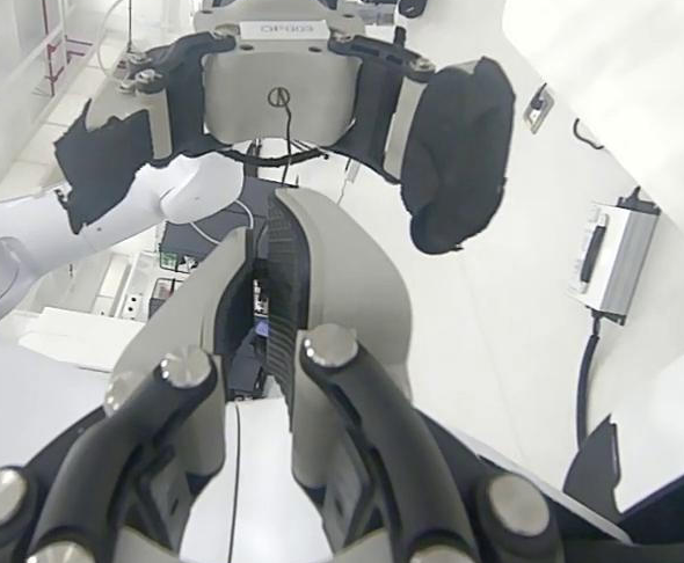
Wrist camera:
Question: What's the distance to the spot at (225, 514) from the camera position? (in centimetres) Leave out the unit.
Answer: 35.4

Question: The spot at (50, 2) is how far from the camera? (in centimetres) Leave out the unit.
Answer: 643.0

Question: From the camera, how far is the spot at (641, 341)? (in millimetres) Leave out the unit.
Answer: 1287

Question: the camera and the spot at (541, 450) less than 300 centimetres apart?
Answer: Yes.

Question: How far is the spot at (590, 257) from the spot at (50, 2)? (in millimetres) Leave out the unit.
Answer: 8003

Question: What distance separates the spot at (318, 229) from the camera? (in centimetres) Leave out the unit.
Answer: 10.9

